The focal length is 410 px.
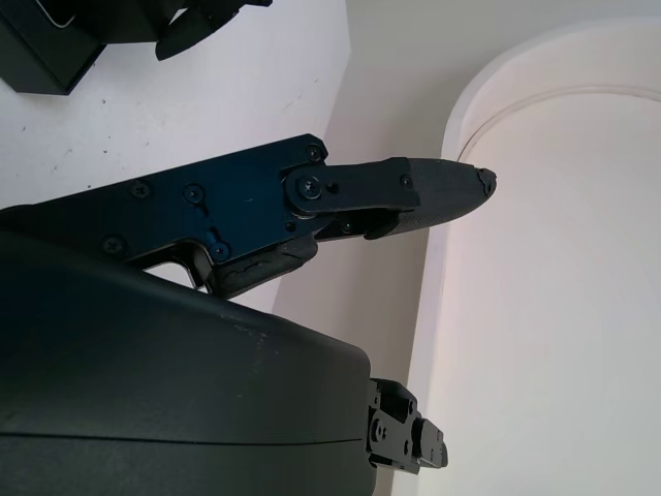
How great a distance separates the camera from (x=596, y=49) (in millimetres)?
1066

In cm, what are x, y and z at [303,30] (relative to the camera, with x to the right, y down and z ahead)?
(-5.8, -35.2, 65.0)

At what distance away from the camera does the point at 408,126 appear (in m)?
1.180

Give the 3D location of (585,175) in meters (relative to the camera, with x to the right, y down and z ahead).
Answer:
(0.622, -0.187, 1.017)

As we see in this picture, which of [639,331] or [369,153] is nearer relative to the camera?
[639,331]

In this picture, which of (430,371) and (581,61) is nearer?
(430,371)

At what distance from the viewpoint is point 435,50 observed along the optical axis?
1.261 m

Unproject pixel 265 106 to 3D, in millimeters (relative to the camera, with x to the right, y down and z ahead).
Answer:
(-101, -197, 561)

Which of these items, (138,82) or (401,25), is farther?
(401,25)

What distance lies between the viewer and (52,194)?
263 millimetres

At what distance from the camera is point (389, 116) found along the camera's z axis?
120.6cm

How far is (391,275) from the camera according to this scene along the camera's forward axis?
99.7 centimetres

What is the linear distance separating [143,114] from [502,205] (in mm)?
894

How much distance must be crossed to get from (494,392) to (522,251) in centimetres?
33.2

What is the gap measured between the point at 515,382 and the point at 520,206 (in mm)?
434

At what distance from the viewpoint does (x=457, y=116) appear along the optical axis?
101.3cm

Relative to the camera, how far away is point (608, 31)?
3.360 ft

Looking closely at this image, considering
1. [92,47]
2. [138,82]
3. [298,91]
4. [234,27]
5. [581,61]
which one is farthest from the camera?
[581,61]

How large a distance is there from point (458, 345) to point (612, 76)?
2.874 feet

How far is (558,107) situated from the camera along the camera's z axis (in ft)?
3.742

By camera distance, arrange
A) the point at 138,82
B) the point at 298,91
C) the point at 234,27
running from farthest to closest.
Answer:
the point at 298,91
the point at 234,27
the point at 138,82

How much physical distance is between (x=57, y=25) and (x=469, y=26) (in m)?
1.326

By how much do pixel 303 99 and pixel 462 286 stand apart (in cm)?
53.8
